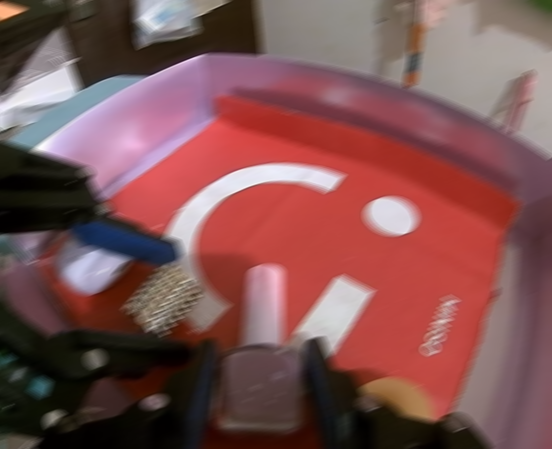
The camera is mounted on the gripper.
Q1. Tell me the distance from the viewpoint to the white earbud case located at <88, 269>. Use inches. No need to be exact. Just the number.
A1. 5

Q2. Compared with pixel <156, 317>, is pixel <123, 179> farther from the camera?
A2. yes

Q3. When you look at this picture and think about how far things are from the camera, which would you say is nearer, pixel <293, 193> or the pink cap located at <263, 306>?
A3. pink cap located at <263, 306>

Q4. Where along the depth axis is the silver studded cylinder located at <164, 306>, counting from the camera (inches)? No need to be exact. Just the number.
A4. 5

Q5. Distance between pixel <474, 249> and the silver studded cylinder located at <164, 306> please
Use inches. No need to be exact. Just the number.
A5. 7

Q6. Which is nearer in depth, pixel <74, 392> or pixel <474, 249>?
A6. pixel <74, 392>

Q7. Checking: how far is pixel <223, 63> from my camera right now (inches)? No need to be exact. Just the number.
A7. 9

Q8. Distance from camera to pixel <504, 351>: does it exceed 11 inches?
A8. no

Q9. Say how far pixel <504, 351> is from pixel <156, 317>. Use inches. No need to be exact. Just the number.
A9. 7

